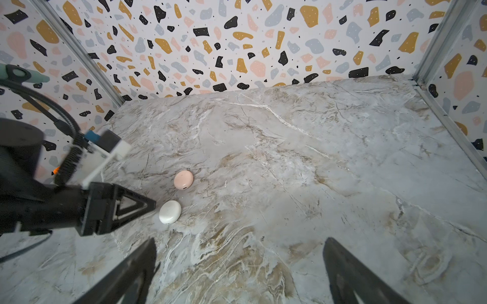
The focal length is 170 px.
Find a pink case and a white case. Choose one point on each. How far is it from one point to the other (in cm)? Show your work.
Pink case: at (183, 179), depth ≈ 43.0 cm
White case: at (170, 212), depth ≈ 39.2 cm
Gap in the image plane ≈ 6.7 cm
Depth gap = 43.0 - 39.2 = 3.8 cm
Straight-line distance = √(gap in the image plane² + depth gap²) = √(6.7² + 3.8²) = 7.7 cm
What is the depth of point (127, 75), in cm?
75.3
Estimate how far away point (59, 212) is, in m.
0.231
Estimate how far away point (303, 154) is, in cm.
42.0
